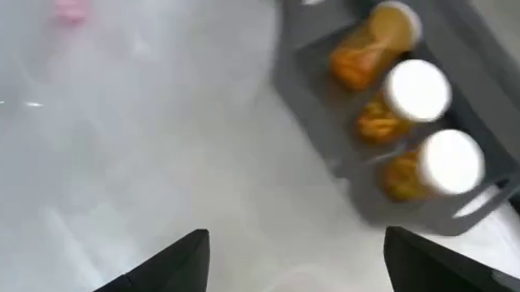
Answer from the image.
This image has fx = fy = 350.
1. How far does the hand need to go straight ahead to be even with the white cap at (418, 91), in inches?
5.9 in.
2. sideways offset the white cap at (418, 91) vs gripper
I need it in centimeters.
Right by 9.0 cm.
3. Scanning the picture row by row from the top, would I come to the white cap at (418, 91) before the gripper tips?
Yes.
